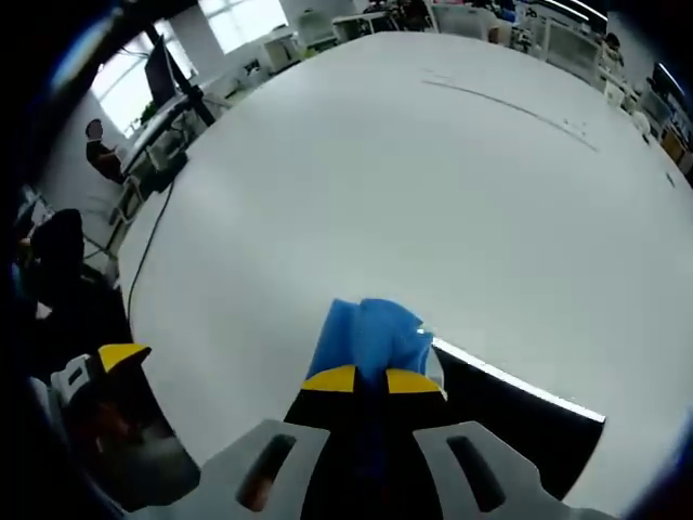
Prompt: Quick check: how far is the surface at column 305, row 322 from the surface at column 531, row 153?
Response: 28.2 cm

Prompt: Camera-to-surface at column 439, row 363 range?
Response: 12.1 cm

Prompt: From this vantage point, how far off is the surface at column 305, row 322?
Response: 15.5 cm

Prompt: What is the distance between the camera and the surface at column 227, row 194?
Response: 23.9 cm

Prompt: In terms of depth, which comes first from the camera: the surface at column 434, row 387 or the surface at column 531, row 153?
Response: The surface at column 434, row 387

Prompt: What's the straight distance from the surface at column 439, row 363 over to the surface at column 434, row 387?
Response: 4.3 cm

